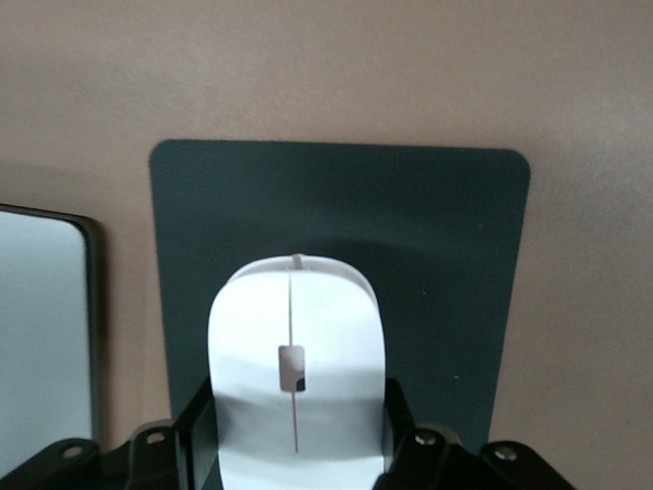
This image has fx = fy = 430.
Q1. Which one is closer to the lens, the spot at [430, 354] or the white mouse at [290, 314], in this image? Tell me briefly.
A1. Should be the white mouse at [290, 314].

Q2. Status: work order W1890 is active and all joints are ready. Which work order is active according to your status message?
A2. The active work order is W1890.

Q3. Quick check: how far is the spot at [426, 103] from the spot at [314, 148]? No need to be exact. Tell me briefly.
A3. About 5 centimeters.

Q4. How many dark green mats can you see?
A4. There is one dark green mat.

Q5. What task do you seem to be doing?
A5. You seem to be picking up the mouse from the mat or placing it there.

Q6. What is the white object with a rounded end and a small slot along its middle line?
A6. A computer mouse

